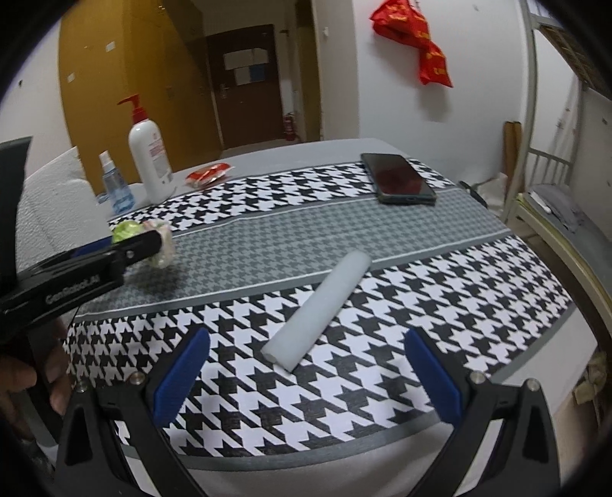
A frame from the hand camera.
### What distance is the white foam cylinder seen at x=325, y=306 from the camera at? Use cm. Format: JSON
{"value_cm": 15.4}

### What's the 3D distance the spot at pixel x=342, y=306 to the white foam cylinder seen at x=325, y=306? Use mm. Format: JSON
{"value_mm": 17}

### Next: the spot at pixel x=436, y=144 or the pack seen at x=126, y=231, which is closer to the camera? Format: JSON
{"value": "pack seen at x=126, y=231"}

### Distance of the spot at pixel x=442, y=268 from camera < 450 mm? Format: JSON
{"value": true}

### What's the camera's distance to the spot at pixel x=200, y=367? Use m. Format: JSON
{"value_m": 0.095}

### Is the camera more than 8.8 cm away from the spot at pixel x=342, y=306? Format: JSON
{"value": true}

